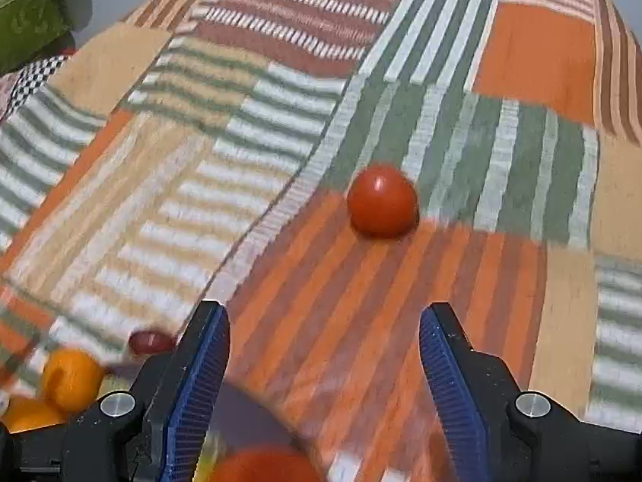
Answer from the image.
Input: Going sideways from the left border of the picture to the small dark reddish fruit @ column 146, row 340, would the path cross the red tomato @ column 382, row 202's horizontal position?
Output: no
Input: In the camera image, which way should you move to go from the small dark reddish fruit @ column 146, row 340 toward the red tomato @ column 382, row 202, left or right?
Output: right
